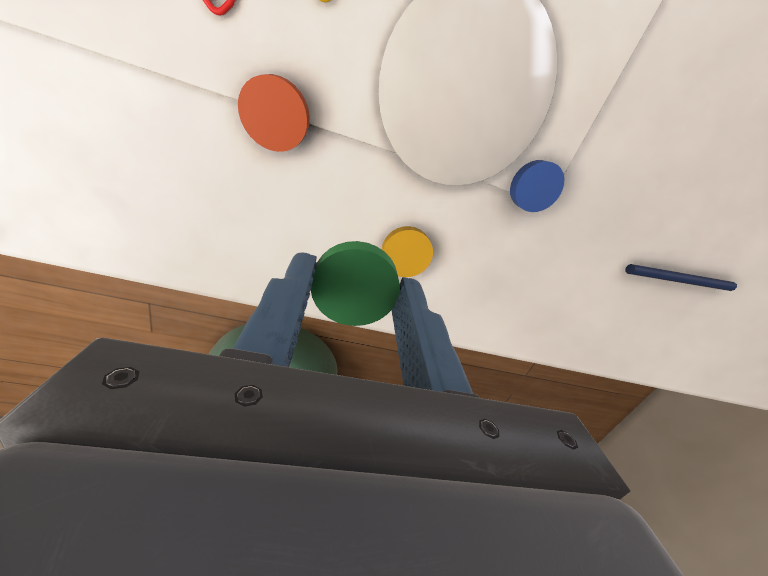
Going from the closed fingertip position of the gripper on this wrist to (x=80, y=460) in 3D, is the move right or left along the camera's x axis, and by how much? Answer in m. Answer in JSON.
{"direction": "left", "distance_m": 0.026}

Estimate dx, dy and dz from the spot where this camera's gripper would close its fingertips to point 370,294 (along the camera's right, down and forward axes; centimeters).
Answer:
(0.8, 0.6, -0.4)

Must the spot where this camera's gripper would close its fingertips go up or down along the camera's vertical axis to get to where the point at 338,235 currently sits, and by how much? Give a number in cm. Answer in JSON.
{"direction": "up", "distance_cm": 4.2}

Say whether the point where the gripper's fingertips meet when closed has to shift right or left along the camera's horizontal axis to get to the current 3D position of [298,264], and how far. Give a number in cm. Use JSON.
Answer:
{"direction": "left", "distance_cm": 2.3}

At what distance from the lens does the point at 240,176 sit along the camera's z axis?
0.22 m

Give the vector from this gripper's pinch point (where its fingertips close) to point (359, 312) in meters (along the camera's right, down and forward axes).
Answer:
(0.002, 0.015, 0.001)

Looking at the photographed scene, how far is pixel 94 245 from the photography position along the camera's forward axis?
0.24 meters

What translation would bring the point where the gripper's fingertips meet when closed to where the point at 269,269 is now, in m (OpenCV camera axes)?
(-0.088, -0.014, 0.111)

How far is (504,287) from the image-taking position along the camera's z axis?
28.9 centimetres

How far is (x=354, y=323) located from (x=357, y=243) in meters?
0.04

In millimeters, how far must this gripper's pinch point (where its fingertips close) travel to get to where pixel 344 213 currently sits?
109

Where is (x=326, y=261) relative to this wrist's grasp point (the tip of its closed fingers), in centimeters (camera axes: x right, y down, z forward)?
(-1.2, -1.0, -1.4)

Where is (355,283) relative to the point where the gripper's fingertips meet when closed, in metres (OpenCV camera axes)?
(0.000, 0.000, -0.007)

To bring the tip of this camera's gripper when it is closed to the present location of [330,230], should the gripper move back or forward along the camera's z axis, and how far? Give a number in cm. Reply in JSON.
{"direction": "forward", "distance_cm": 9.7}

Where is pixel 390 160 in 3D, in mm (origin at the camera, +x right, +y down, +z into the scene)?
(5, -97, 225)

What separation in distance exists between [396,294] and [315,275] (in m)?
0.04

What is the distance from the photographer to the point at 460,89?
7.70 inches

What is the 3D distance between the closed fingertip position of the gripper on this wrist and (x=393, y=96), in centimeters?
13.3

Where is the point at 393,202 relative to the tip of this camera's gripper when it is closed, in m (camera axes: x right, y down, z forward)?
(0.022, -0.067, 0.089)

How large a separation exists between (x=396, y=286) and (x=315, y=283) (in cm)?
4.0
